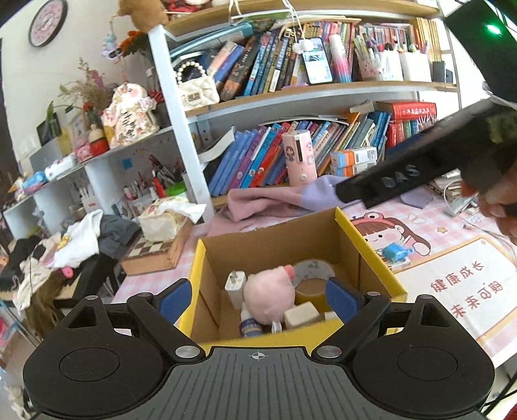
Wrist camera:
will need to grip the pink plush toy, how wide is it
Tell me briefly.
7cm or so.
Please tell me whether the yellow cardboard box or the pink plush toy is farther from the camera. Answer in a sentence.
The yellow cardboard box, it's more distant.
